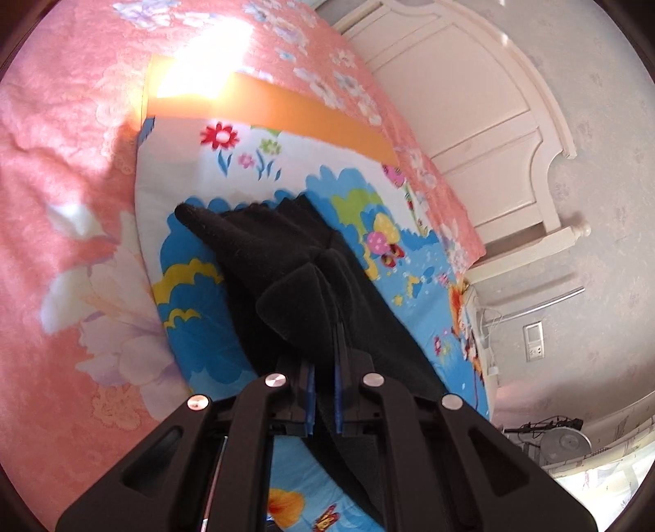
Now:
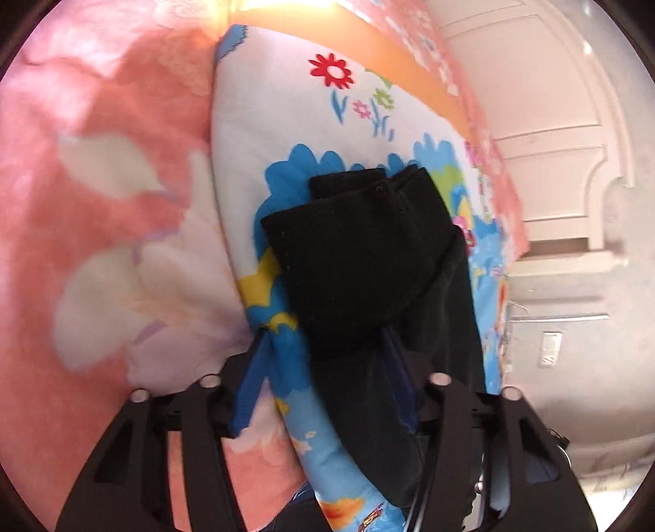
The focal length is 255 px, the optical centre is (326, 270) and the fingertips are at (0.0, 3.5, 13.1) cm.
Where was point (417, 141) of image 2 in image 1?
[311, 175]
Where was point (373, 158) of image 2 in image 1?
[259, 196]
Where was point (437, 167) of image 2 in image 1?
[338, 193]
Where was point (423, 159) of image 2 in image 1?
[319, 189]
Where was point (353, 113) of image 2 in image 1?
[238, 165]
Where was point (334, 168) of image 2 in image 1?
[220, 209]
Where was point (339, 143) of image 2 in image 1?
[225, 190]
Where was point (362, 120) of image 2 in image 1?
[246, 169]
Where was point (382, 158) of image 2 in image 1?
[268, 195]
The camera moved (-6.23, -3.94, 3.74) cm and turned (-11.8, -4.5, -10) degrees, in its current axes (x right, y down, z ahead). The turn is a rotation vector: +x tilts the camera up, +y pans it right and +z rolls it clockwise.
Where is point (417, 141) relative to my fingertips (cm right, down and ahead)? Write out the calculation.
In image 1: (311, 175)
Lens distortion: too large to triangulate
Depth by eye ~ 21.7 cm
Right of the camera ~ 9.0 cm
Down from the camera ~ -12.7 cm
Offset = (right, down, depth) - fingertips = (9.0, -12.7, 21.7) - (0.0, 3.5, 13.1) = (9.0, -16.2, 8.6) cm
Would the fingertips close on that exact spot? no
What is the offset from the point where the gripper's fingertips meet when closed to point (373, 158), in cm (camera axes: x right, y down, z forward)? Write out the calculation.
In image 1: (259, 196)
Lens distortion: too large to triangulate
Depth by eye ~ 16.4 cm
Right of the camera ~ 3.3 cm
Down from the camera ~ -7.8 cm
Offset = (right, down, depth) - fingertips = (3.3, -7.8, 16.4) - (0.0, 3.5, 13.1) = (3.3, -11.3, 3.3) cm
Would the fingertips close on that exact spot? no
